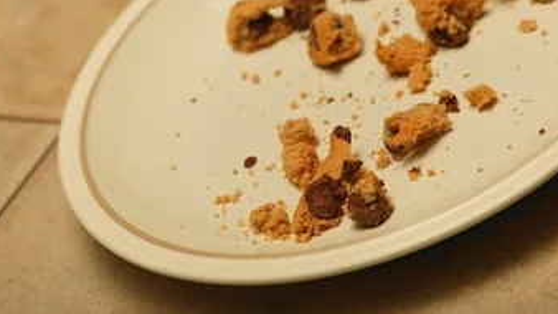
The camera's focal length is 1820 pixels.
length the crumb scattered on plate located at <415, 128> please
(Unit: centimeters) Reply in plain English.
Approximately 1.9 centimeters.

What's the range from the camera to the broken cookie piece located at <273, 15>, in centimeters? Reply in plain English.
Maybe 56.5 centimeters.

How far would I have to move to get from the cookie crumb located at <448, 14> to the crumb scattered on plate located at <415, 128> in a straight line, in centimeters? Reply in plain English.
The distance is about 4.6 centimeters.

